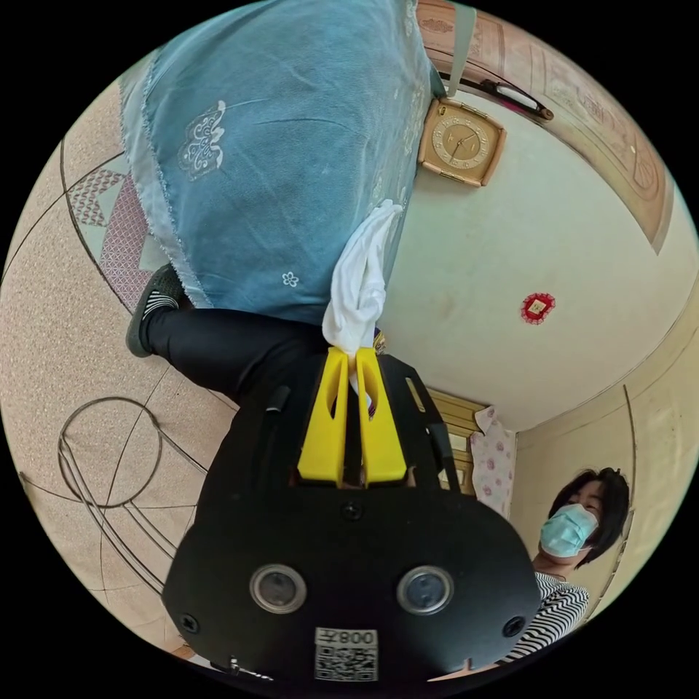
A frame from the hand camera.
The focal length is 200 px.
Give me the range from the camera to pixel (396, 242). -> roughly 55 in
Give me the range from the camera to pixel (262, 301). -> roughly 17 in
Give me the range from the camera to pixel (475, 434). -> roughly 109 in
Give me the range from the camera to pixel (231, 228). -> roughly 11 in
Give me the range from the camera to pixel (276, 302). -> roughly 17 in
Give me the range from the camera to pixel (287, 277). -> roughly 14 in
